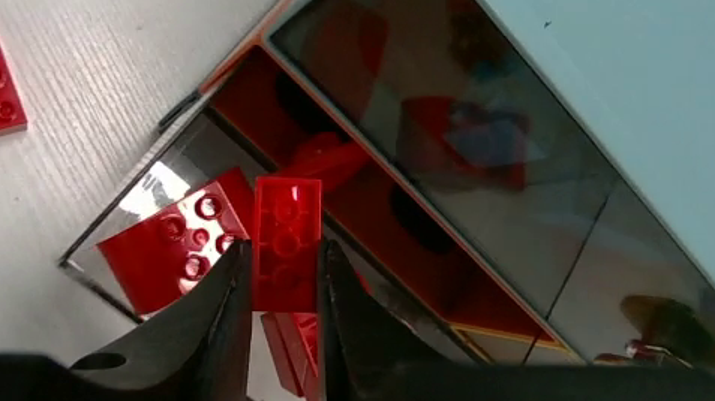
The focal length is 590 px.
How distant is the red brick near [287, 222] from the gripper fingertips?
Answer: About 1.0 cm straight-line.
